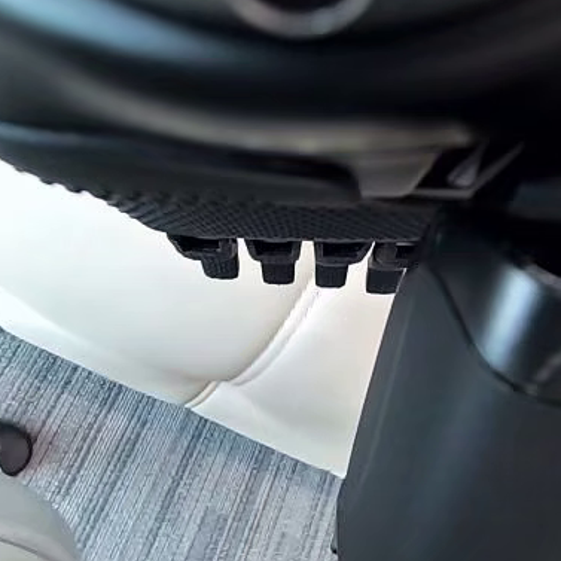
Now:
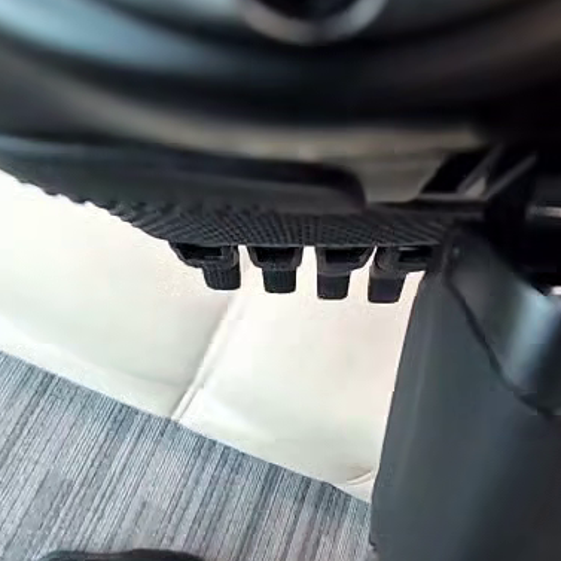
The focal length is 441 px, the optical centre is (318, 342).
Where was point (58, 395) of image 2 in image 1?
[214, 441]
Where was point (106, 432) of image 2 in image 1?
[253, 472]
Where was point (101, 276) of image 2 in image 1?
hidden
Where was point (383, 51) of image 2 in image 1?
on the gripper
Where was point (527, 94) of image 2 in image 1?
on the gripper
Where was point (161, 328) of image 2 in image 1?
hidden
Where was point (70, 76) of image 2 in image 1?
on the gripper
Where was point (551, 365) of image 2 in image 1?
on the gripper
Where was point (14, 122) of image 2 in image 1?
on the gripper
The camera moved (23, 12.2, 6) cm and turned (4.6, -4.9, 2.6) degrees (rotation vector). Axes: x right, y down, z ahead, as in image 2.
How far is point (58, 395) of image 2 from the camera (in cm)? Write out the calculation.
Match in image 1: (214, 441)
Lens distortion: small
Without the rotation = (214, 441) rotated by (-4.6, 4.9, -2.6) degrees = (257, 481)
Disparity in x = 257 − 58 = 199 px
Pixels from centre = 257 − 318 = -61 px
Depth = (focal length × move right − pixels from centre × move ahead) ÷ disparity = (441 × 23 − (-61) × 6) ÷ 199 = (10143 − (-366)) ÷ 199 = 10509 ÷ 199 = 52.8 cm
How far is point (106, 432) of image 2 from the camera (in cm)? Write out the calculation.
Match in image 1: (253, 472)
Lens distortion: small
Without the rotation = (253, 472) rotated by (-4.6, 4.9, -2.6) degrees = (297, 512)
Disparity in x = 297 − 106 = 191 px
Pixels from centre = 297 − 318 = -21 px
Depth = (focal length × move right − pixels from centre × move ahead) ÷ disparity = (441 × 23 − (-21) × 6) ÷ 191 = (10143 − (-126)) ÷ 191 = 10269 ÷ 191 = 53.8 cm
